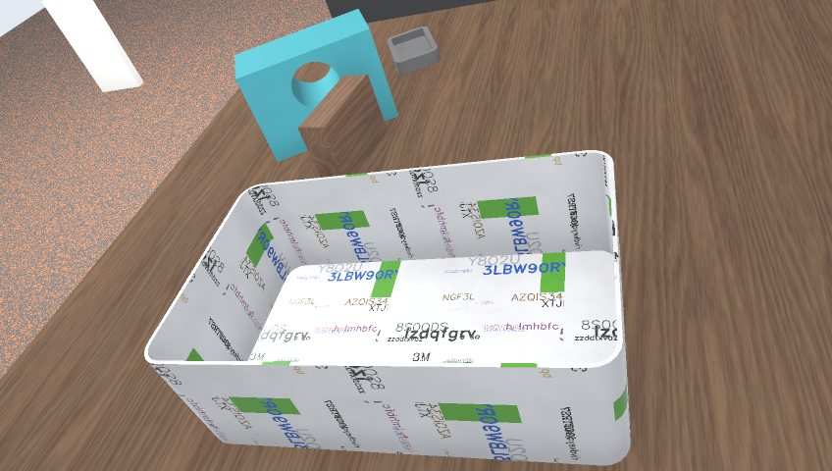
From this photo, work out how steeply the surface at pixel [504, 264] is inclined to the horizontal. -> Around 0°.
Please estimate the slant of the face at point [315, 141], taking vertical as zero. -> Around 0°.
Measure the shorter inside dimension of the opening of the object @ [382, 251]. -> Around 16.6 centimeters.
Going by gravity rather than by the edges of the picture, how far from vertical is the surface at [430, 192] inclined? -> Around 0°.
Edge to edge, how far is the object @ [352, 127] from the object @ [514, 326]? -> Around 11.1 centimeters.
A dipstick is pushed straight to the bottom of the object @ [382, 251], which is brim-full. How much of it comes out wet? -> Around 9.1 centimeters.
